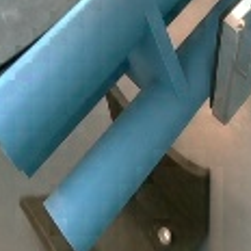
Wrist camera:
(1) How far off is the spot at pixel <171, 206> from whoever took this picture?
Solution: 0.297 meters, roughly.
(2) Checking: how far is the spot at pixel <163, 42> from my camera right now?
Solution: Maybe 0.116 meters.
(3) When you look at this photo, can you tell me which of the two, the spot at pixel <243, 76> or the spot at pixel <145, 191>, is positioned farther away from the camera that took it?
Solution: The spot at pixel <145, 191>, I'd say.
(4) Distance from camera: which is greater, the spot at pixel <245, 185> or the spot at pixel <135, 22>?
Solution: It would be the spot at pixel <245, 185>.
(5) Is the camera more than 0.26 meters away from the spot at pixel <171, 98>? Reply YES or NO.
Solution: NO.
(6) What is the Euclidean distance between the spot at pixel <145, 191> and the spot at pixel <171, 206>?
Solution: Estimated: 0.027 meters.
